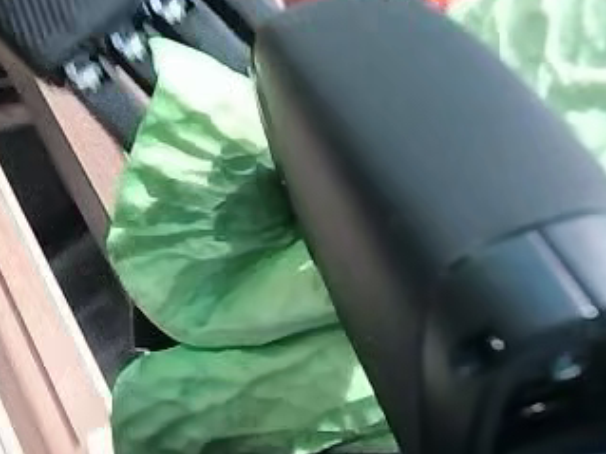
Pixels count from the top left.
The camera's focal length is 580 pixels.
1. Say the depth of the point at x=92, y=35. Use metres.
It's roughly 0.217 metres from the lens.
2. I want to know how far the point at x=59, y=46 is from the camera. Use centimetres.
Estimated at 21.9 centimetres.
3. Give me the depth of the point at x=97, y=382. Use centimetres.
40.4 centimetres, roughly.
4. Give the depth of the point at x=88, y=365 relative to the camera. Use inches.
Close to 16.2 inches.
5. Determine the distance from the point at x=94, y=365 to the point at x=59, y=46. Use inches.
Estimated: 10.3 inches.
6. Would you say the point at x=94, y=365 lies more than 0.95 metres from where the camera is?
no
